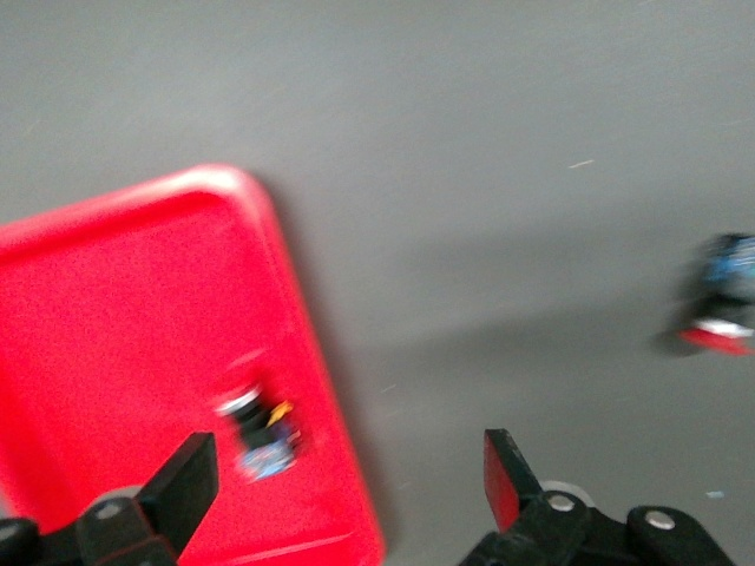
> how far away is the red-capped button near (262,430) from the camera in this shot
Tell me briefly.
Around 342 millimeters.
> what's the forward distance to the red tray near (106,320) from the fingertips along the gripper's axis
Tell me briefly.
176 millimeters along the approach axis.
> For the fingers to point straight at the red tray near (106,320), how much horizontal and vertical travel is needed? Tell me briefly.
194 millimeters left and 23 millimeters up, then it's aligned.
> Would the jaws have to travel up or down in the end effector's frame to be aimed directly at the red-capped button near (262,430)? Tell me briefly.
Shift down.
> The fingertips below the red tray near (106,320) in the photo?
Yes.
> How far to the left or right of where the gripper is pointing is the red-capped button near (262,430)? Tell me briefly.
Estimate: 79 millimeters left.
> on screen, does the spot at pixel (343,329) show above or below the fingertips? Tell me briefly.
In the photo, the spot at pixel (343,329) is above the fingertips.
